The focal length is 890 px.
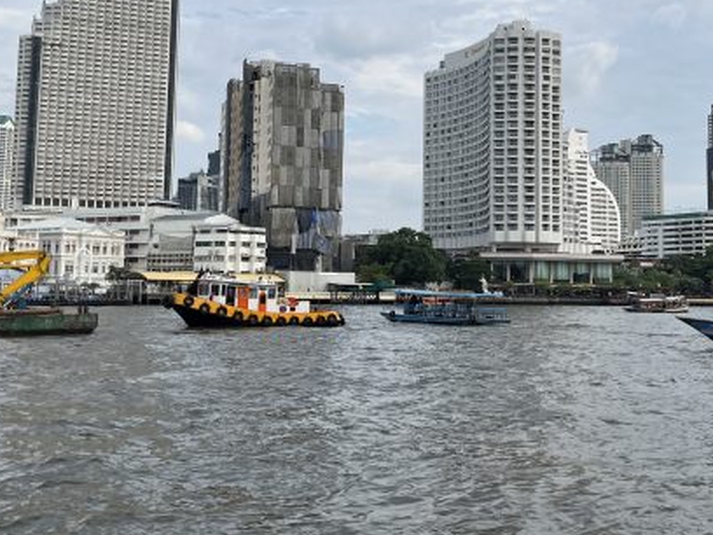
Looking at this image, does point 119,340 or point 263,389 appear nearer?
point 263,389

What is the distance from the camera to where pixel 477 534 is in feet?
46.4

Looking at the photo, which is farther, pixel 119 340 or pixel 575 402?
pixel 119 340

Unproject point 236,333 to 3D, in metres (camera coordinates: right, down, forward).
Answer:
(-8.57, 4.67, 67.44)

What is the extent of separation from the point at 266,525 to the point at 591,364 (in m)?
31.1

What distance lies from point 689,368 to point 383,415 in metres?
21.4

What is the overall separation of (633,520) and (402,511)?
3.84 metres

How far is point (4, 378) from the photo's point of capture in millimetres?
35992

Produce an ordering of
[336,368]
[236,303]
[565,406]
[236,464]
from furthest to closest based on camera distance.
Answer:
[236,303], [336,368], [565,406], [236,464]

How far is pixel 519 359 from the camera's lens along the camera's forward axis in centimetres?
4672

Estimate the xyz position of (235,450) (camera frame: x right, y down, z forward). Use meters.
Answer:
(-2.69, 4.09, 21.22)

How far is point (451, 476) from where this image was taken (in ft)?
59.6

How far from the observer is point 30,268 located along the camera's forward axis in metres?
73.7

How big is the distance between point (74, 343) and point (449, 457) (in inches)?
1596

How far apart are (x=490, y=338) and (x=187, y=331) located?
22557 millimetres

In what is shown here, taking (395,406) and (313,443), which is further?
(395,406)

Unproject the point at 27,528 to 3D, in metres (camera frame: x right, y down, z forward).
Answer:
(-5.08, 4.03, 15.10)

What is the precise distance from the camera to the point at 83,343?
2207 inches

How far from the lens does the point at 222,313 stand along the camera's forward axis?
68.1 m

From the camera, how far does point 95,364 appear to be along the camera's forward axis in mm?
41661

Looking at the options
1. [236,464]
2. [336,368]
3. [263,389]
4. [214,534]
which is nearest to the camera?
[214,534]

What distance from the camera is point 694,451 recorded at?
20430mm

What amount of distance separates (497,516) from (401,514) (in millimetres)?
1606
